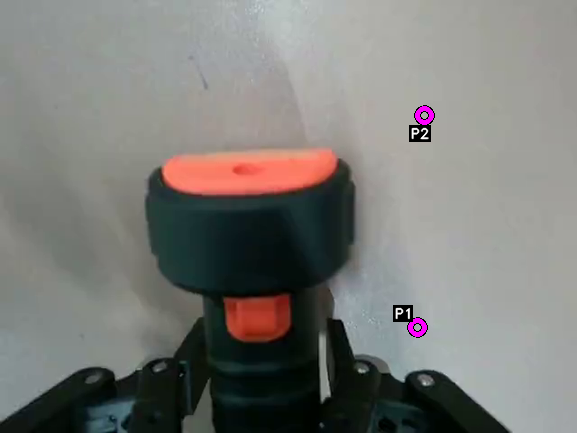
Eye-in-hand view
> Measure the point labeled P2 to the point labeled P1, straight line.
10 centimeters
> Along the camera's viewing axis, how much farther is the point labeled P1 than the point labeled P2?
3 centimeters
